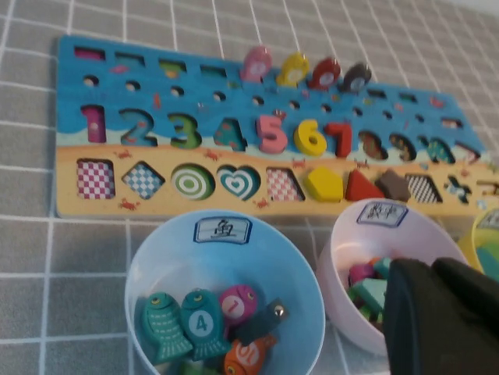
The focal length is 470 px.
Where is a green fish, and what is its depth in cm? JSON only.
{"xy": [161, 327], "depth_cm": 27.9}
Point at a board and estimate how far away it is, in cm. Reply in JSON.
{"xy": [165, 134], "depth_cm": 38.0}
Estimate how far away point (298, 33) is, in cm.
55.5
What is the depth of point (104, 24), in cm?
44.1
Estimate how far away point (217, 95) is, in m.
0.43
